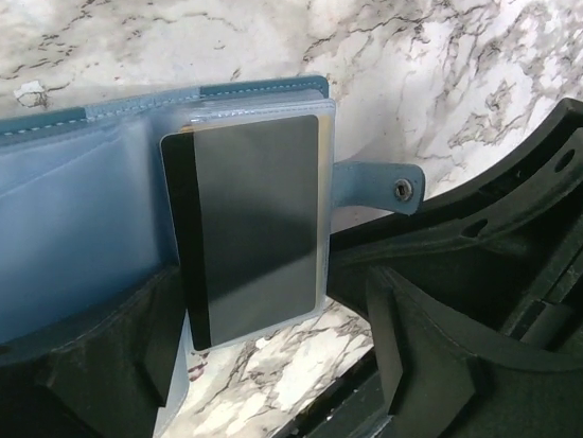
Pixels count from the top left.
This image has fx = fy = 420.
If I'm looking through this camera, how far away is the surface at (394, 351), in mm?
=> The surface at (394, 351) sits 118 mm from the camera.
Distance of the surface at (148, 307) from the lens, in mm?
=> The range from the camera to the surface at (148, 307) is 113 mm.
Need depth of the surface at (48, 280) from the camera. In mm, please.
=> Looking through the camera, the surface at (48, 280) is about 117 mm away.
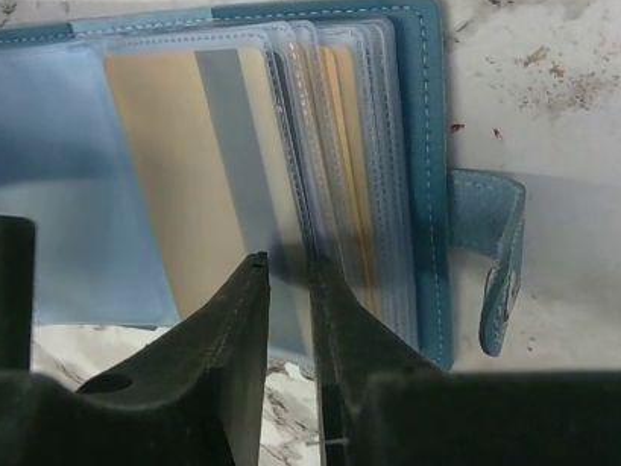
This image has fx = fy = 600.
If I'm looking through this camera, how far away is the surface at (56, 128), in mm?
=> The surface at (56, 128) sits 167 mm from the camera.
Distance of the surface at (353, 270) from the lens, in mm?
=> The range from the camera to the surface at (353, 270) is 149 mm.
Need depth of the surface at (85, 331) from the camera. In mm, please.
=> Looking through the camera, the surface at (85, 331) is about 254 mm away.
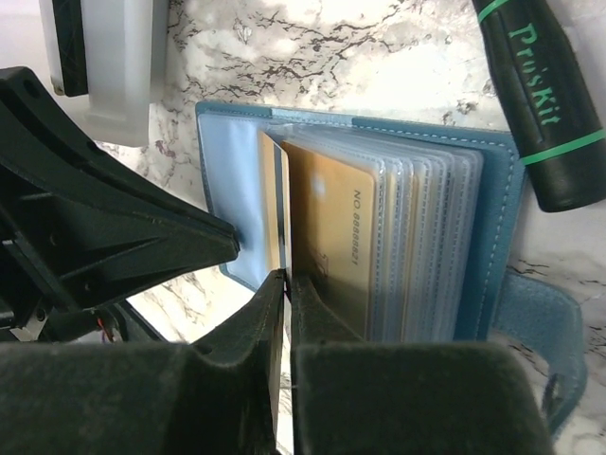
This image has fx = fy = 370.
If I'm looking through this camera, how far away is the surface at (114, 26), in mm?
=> The surface at (114, 26) sits 156 mm from the camera.
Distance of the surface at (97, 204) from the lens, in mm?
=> The range from the camera to the surface at (97, 204) is 153 mm.
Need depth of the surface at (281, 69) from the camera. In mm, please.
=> Looking through the camera, the surface at (281, 69) is about 149 mm away.
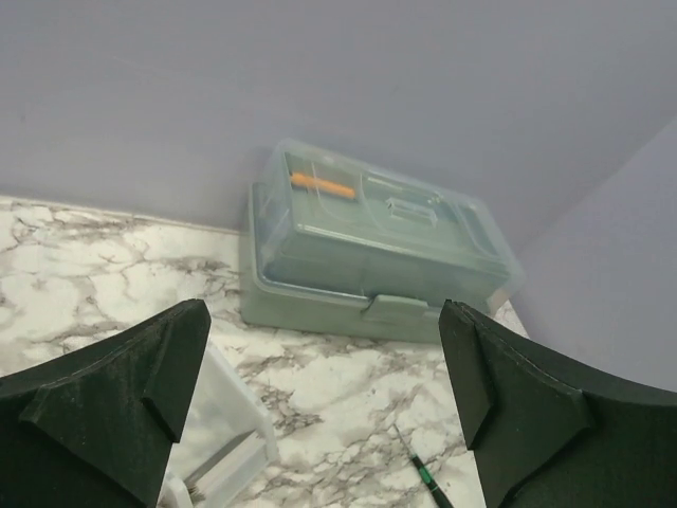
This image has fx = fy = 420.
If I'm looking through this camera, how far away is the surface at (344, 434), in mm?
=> The surface at (344, 434) sits 570 mm from the camera.
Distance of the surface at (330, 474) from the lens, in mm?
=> The range from the camera to the surface at (330, 474) is 525 mm.
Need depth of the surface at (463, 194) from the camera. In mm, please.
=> Looking through the camera, the surface at (463, 194) is about 772 mm away.
